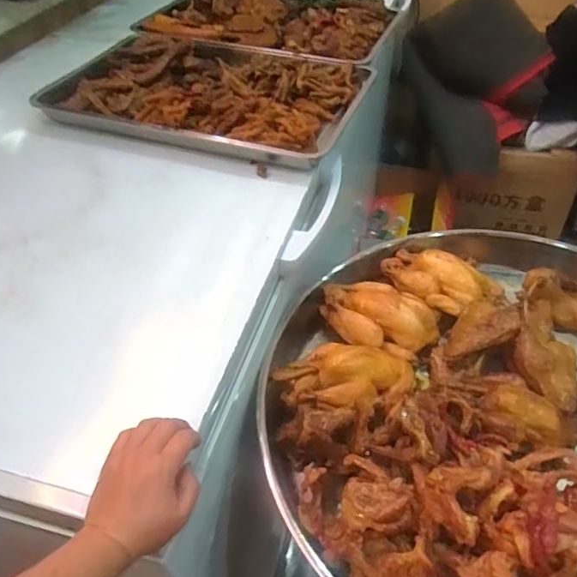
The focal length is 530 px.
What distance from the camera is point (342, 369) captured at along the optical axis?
72.5 cm

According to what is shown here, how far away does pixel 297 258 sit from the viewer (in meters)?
0.801

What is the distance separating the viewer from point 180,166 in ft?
3.143

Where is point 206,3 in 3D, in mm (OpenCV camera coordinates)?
(-221, -771, 1433)

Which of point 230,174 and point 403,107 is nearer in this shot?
point 230,174

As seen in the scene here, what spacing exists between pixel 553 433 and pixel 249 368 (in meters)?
0.410

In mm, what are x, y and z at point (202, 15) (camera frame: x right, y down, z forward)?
(-221, -706, 1374)

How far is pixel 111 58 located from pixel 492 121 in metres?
1.246

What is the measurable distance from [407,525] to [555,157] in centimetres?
168.1

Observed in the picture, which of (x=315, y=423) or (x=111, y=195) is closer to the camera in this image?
(x=315, y=423)

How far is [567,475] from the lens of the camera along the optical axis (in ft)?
1.927

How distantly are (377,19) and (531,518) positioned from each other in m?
1.245

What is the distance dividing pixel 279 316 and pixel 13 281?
1.227ft

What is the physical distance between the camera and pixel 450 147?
1.872 metres

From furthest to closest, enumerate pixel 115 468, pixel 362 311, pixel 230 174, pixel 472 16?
1. pixel 472 16
2. pixel 230 174
3. pixel 362 311
4. pixel 115 468

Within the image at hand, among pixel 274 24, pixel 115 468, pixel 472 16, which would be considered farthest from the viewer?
pixel 472 16

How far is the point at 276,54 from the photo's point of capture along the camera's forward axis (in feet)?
3.742

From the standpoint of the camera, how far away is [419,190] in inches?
78.12

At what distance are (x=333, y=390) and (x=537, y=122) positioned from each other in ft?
5.241

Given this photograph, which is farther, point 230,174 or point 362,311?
point 230,174

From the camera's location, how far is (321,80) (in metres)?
1.062

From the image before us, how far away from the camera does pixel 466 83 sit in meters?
1.942

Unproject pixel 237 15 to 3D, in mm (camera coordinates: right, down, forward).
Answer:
(-134, -713, 1384)
